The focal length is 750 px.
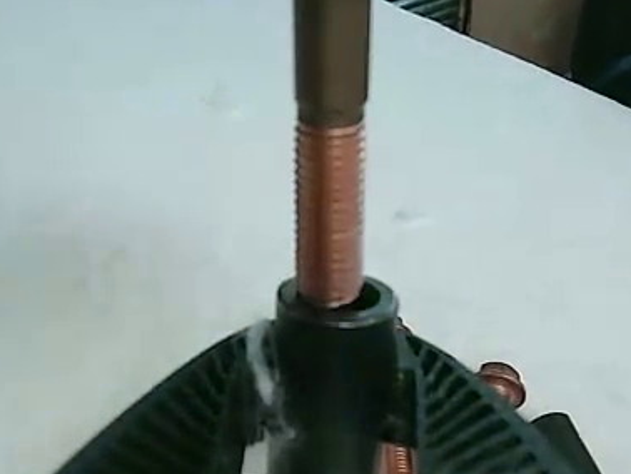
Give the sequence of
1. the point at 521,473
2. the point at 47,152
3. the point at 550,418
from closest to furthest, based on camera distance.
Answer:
the point at 521,473 < the point at 550,418 < the point at 47,152

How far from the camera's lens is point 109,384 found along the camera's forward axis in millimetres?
259

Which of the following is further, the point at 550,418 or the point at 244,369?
the point at 550,418

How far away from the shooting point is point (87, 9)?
479 millimetres

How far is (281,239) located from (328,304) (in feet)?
0.70

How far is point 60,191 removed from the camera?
33.5 centimetres

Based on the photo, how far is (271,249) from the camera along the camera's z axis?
321mm

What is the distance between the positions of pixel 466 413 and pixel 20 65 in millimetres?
378

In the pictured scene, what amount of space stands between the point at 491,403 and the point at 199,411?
1.65 inches

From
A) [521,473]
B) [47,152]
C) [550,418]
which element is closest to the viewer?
[521,473]

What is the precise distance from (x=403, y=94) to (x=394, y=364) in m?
0.32

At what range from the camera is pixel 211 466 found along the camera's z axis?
0.10m

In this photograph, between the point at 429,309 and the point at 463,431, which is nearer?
the point at 463,431

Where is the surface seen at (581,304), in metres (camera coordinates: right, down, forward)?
(0.112, 0.029, 0.313)

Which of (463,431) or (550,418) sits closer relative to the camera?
(463,431)

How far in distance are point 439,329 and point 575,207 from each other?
4.54 inches

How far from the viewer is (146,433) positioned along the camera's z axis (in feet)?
0.34

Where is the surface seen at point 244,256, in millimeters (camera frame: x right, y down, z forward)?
(-29, 8, 315)

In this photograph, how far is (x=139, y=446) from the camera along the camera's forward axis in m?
0.10

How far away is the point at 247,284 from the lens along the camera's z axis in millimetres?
303

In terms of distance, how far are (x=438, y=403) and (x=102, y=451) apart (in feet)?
0.15

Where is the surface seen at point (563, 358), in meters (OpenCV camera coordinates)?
(0.096, 0.047, 0.290)

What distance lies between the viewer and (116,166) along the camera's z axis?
35.3 centimetres
